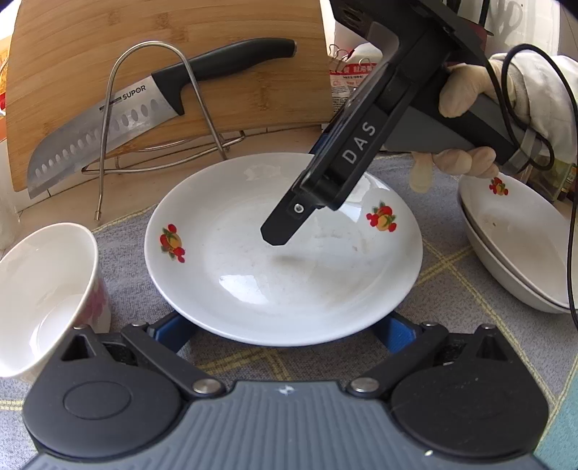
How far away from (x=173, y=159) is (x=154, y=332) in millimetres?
245

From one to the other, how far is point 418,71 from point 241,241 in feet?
0.464

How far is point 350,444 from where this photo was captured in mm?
39

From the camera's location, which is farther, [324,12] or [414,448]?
[324,12]

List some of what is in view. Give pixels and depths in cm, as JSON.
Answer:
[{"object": "plate", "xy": [282, 260], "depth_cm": 16.3}]

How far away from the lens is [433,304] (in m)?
0.152

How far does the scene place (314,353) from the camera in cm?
13.1

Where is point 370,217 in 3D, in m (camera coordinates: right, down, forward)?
(0.052, -0.014, 0.161)

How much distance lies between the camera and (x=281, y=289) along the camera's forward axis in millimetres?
149

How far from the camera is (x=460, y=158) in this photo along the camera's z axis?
0.140 metres

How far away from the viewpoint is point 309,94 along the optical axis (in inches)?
9.24

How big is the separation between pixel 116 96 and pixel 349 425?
25.6cm

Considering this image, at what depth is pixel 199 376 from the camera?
61 millimetres

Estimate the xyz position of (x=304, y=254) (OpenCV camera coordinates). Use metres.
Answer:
(0.011, 0.009, 0.166)

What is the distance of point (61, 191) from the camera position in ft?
0.812

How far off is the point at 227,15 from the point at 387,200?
0.220 meters

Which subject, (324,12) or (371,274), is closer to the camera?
(371,274)

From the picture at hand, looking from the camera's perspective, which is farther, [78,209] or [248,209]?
[78,209]
